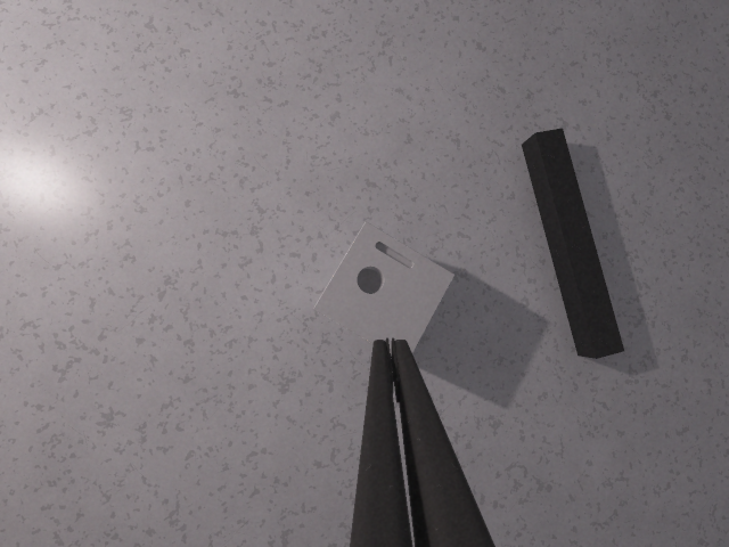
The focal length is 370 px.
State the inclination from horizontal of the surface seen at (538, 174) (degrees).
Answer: 90 degrees
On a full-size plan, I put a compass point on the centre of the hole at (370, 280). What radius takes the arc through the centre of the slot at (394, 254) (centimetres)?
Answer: 2.4 cm
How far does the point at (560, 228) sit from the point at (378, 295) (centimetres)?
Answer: 16.6 cm
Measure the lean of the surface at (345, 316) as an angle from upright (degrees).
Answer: 90 degrees
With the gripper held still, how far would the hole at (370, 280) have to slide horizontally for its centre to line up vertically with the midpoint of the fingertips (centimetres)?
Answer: 3.5 cm
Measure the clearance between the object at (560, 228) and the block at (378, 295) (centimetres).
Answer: 10.7 cm
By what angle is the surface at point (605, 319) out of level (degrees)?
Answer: 0 degrees
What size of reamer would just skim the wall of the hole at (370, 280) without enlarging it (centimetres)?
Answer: 1.8 cm
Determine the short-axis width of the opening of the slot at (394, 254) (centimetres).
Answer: 0.6 cm
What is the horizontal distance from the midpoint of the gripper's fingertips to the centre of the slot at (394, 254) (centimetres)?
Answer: 5.7 cm
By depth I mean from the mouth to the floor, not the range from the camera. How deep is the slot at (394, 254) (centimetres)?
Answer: 0.5 cm
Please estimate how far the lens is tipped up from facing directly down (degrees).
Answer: 9 degrees
